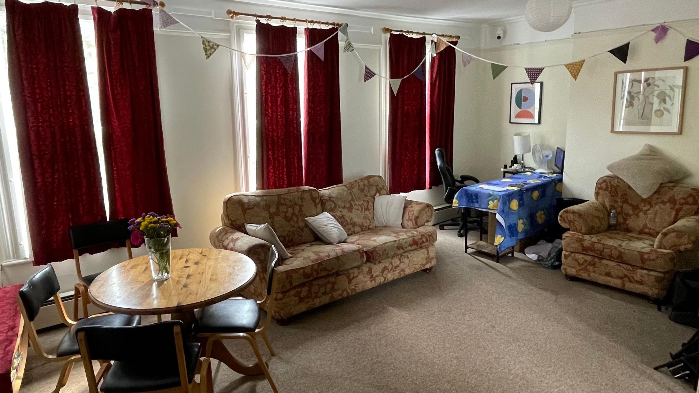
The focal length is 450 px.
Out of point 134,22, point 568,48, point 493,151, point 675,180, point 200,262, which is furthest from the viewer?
point 493,151

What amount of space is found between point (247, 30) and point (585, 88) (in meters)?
3.37

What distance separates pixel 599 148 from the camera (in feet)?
15.1

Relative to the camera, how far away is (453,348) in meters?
2.97

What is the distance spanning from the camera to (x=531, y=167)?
17.9ft

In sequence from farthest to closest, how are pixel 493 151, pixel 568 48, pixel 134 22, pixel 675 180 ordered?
1. pixel 493 151
2. pixel 568 48
3. pixel 675 180
4. pixel 134 22

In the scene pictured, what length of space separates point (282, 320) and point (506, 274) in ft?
7.06

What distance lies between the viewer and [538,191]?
4664mm

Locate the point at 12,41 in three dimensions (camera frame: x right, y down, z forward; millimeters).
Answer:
(-2162, -997, 2820)

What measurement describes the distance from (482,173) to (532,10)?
135 inches

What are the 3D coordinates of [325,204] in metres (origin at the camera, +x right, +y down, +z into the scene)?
(-0.23, 0.07, 4.23)

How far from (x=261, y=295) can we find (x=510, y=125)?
398cm

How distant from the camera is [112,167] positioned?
3.28 m

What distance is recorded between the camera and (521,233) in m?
4.52

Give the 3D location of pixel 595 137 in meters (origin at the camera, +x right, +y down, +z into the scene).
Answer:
(2.48, -0.60, 4.61)

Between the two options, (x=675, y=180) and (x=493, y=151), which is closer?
(x=675, y=180)

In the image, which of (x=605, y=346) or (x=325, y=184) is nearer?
(x=605, y=346)

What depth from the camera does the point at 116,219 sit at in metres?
3.31

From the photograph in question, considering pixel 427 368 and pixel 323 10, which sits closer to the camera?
pixel 427 368

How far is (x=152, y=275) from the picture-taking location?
2.43 metres

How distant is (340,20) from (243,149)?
1.74 meters

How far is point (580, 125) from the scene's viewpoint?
4687 millimetres

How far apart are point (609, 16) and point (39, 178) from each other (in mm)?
5052
